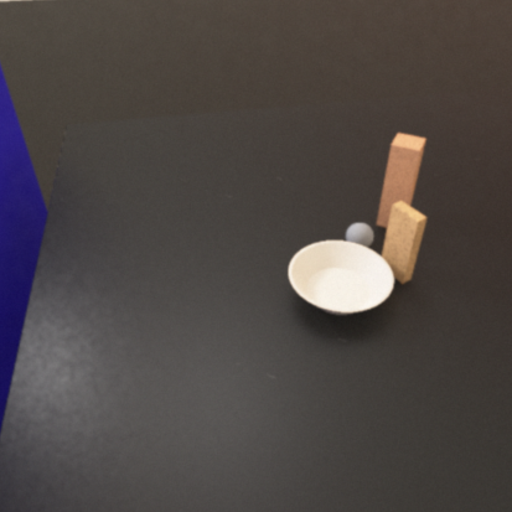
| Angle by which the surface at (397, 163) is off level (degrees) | 90 degrees |
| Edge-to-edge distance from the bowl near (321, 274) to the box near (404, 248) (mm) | 17 mm |
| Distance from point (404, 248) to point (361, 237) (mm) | 76 mm |
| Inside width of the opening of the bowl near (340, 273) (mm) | 130 mm |
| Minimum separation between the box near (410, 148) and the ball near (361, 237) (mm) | 45 mm |
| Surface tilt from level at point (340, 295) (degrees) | 0 degrees |
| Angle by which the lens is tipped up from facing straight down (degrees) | 49 degrees |
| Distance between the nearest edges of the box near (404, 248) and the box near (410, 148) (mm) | 78 mm |
